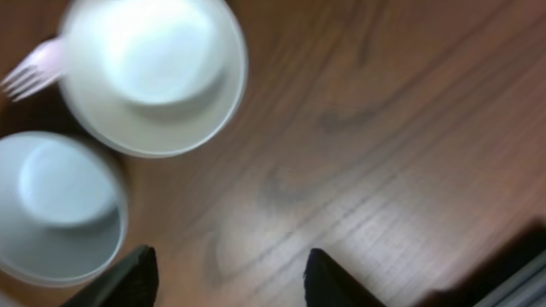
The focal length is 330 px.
Q: how far to the white fork from the fingertips
A: Estimated at 241 mm.
